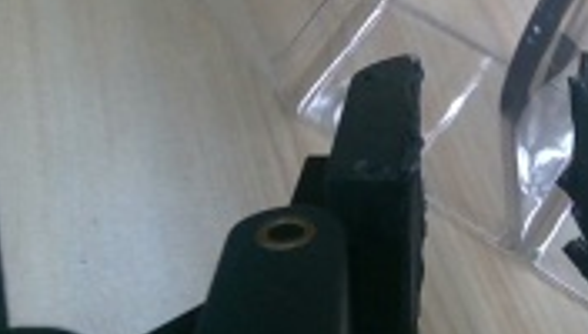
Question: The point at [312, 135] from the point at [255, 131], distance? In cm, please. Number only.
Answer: 1.7

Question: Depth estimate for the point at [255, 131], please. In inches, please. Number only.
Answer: 8.6

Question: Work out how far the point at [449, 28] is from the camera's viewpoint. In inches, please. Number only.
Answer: 8.3

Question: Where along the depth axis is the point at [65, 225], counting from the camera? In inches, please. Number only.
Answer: 9.0

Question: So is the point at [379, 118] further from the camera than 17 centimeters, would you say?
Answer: No.

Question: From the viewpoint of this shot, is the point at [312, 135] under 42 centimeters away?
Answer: Yes.

